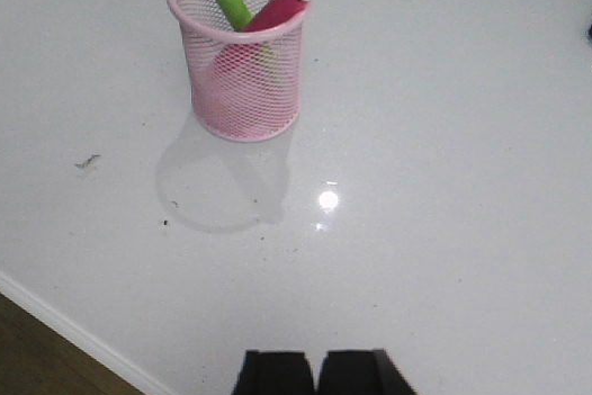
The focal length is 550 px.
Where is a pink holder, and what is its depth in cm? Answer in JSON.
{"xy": [244, 73], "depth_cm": 34.7}
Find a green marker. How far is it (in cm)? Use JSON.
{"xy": [236, 15], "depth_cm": 36.5}
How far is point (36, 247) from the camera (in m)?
0.356
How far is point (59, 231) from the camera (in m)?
0.362
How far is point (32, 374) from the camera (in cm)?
106.2
